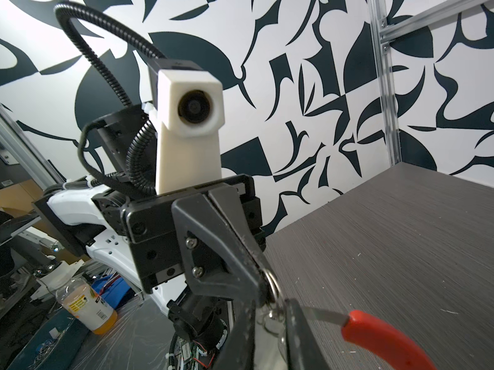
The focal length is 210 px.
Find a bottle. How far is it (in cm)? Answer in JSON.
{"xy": [76, 295], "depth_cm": 57.3}
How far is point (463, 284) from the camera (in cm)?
37.6
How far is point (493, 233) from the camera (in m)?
0.431
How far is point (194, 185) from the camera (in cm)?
16.5
